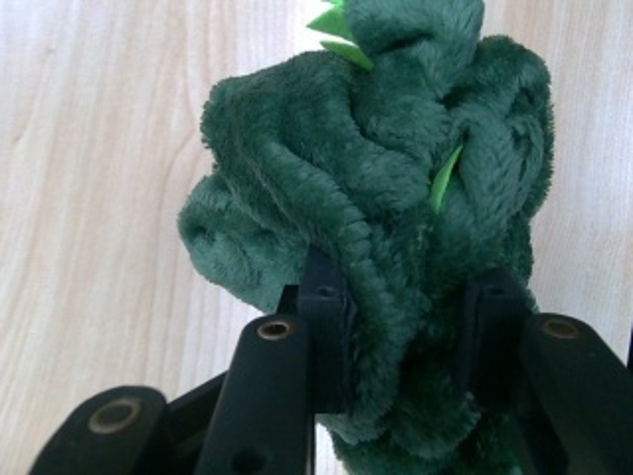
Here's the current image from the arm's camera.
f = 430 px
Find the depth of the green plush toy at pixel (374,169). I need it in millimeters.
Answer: 72 millimeters.
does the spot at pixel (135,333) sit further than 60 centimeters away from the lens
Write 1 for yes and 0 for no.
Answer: 0
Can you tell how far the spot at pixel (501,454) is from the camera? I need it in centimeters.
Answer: 7.9 centimeters.
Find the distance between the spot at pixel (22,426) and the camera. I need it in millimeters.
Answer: 265 millimeters.
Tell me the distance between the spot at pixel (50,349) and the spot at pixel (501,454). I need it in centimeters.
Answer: 26.6 centimeters.
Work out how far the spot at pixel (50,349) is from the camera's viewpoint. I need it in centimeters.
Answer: 26.3 centimeters.
